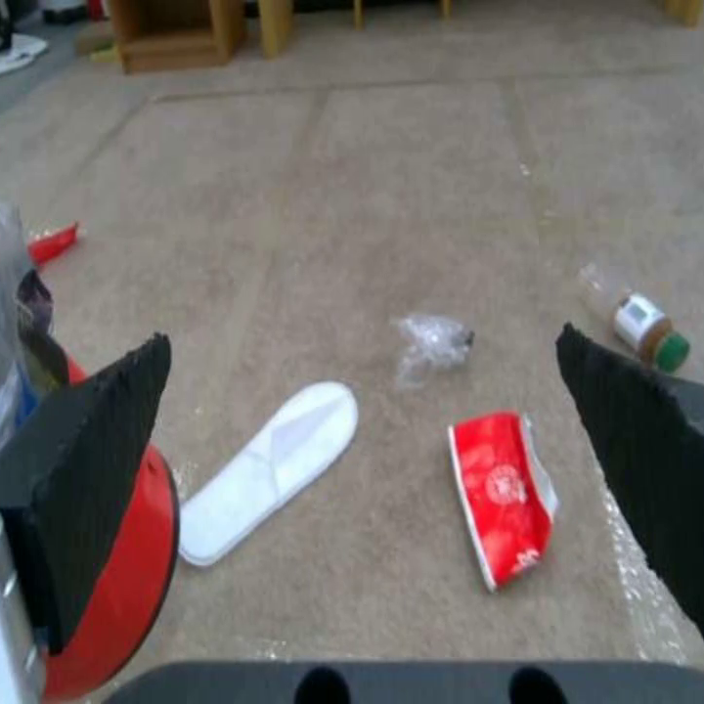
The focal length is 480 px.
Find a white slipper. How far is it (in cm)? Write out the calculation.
Position in the image: (274, 470)
Endpoints: (243, 449), (291, 499)
Size in pixels = √((291 − 243)² + (499 − 449)²) = 69 px
Actual size ≈ 9.0 cm
Distance from the camera = focal length × actual size ÷ size in pixels = 480 × 9.0 ÷ 69 = 62.6 cm
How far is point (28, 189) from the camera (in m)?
1.231
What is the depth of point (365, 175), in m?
1.086
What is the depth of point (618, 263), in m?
0.806
